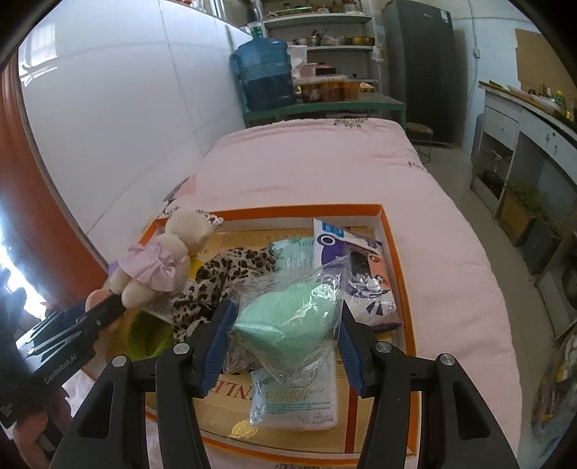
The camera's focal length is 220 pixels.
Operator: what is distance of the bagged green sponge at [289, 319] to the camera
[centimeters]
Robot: 9 cm
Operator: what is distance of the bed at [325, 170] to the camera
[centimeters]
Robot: 36 cm
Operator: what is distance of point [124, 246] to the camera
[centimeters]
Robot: 32 cm
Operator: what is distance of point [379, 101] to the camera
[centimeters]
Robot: 84 cm
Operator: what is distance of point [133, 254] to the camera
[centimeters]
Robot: 15 cm
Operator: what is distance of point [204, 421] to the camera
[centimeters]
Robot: 12 cm
